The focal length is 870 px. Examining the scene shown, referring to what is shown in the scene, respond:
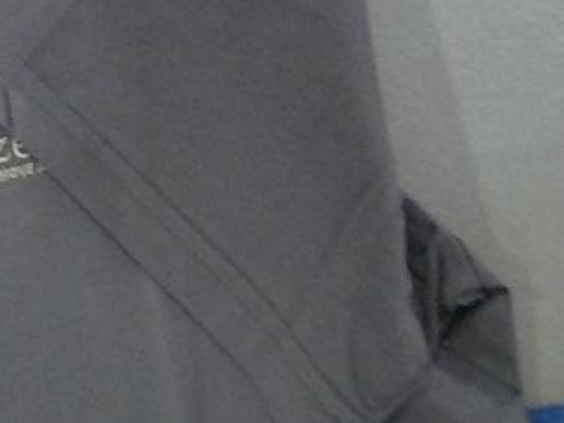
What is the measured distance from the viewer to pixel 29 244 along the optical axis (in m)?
0.303

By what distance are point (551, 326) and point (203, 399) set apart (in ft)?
0.362

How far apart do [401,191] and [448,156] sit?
18mm

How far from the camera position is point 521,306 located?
0.256 m

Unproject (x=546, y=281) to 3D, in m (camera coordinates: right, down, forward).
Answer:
(0.076, 0.020, 0.254)

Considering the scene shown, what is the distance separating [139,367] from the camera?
0.289 m

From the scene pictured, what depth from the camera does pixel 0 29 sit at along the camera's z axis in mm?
309

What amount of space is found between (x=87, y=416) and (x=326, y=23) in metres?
0.153

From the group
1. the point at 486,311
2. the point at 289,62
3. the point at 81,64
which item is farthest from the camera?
the point at 81,64

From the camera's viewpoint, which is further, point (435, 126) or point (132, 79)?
point (132, 79)

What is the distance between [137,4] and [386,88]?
9.2 centimetres

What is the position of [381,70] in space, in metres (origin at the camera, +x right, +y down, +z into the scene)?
(0.031, -0.044, 0.270)

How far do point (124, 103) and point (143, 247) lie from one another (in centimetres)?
5.0

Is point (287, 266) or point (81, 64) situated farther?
point (81, 64)

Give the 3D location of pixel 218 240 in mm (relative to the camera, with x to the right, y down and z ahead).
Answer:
(-21, 9, 282)

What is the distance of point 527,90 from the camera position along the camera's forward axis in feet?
0.844

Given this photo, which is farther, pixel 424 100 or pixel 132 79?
pixel 132 79

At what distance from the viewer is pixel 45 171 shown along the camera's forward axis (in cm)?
30.2

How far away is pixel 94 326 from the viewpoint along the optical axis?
0.965 feet

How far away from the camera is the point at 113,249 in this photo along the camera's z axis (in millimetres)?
293

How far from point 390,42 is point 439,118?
29mm

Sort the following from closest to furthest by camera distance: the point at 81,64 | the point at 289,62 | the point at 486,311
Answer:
1. the point at 486,311
2. the point at 289,62
3. the point at 81,64

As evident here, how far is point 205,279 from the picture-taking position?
0.283 m
